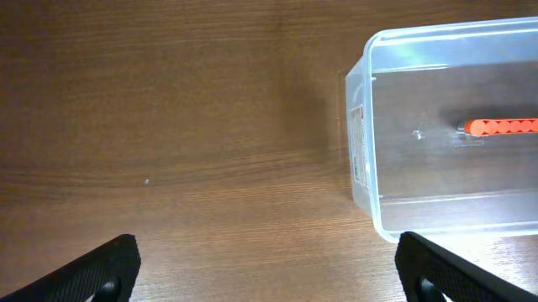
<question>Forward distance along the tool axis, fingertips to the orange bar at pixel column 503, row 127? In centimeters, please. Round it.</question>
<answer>Approx. 22 centimeters.</answer>
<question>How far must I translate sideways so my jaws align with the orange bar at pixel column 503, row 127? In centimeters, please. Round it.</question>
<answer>Looks like 26 centimeters to the right.</answer>
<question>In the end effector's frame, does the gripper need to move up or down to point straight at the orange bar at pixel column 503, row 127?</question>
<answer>Go down.</answer>
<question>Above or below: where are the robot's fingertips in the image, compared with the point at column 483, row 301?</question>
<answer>In the image, the robot's fingertips are above the point at column 483, row 301.</answer>
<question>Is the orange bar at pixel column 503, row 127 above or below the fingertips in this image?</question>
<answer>In the image, the orange bar at pixel column 503, row 127 is above the fingertips.</answer>
